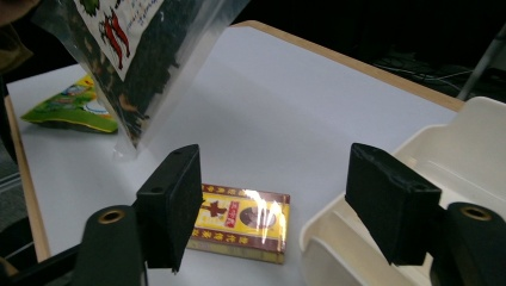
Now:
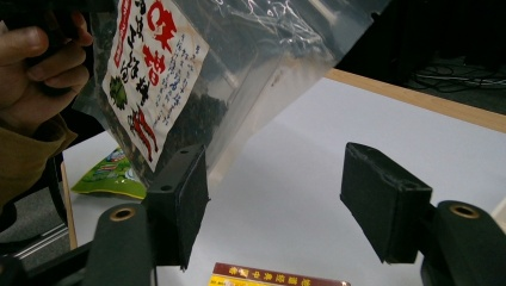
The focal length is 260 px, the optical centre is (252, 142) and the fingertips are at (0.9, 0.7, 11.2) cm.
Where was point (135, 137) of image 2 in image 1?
[106, 45]
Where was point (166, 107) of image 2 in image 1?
[142, 7]
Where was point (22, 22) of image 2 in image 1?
out of view
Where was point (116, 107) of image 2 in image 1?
[86, 15]
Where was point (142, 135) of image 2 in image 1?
[114, 41]
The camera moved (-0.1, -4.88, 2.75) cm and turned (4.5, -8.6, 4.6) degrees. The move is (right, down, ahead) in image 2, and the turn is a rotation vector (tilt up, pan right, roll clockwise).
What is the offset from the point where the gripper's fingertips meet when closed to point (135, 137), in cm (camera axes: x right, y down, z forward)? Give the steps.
Same point in image 1: (106, 45)
Lens distortion: small
Without the rotation = (106, 45) rotated by (-4.5, 8.6, -4.6) degrees = (151, 83)
Parallax in y = 83 - 137 = -54 px
Pixels from centre = 83 - 142 = -59 px
Depth = (focal length · move down - pixels from centre · move ahead) / parallax = (260 · (-4.88) - (-59) · 2.75) / (-54) = (-1268.8 - (-162.25)) / (-54) = -1106.55 / (-54) = 20.5 cm
Right of the camera = (x - centre x) · depth / focal length = (135 - 252) · 20.5 / 260 = -9.2 cm
Down from the camera = (y - centre y) · depth / focal length = (137 - 142) · 20.5 / 260 = -0.4 cm
From the fingertips = (right, down, depth) - fingertips = (-9.2, -0.4, 20.5) - (0.9, 0.7, 11.2) = (-10.1, -1.1, 9.3) cm
Between the fingers? no
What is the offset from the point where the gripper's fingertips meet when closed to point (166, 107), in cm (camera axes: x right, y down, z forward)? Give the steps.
Same point in image 1: (142, 7)
Lens distortion: small
Without the rotation = (142, 7) rotated by (-4.5, 8.6, -4.6) degrees = (180, 45)
Parallax in y = 45 - 107 = -62 px
Pixels from centre = 45 - 142 = -97 px
Depth = (focal length · move down - pixels from centre · move ahead) / parallax = (260 · (-4.88) - (-97) · 2.75) / (-62) = (-1268.8 - (-266.75)) / (-62) = -1002.05 / (-62) = 16.2 cm
Right of the camera = (x - centre x) · depth / focal length = (166 - 252) · 16.2 / 260 = -5.4 cm
Down from the camera = (y - centre y) · depth / focal length = (107 - 142) · 16.2 / 260 = -2.2 cm
From the fingertips = (right, down, depth) - fingertips = (-5.4, -2.2, 16.2) - (0.9, 0.7, 11.2) = (-6.3, -2.9, 5.0) cm
Between the fingers? no
